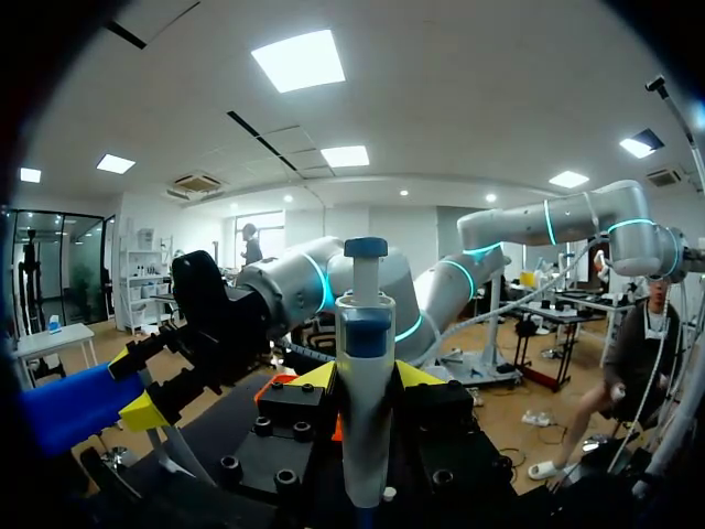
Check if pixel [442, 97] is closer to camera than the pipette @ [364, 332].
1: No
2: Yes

1

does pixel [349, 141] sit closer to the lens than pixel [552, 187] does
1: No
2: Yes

2

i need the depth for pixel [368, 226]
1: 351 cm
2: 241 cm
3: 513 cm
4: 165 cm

3

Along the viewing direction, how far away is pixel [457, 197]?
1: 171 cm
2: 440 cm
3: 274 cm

2

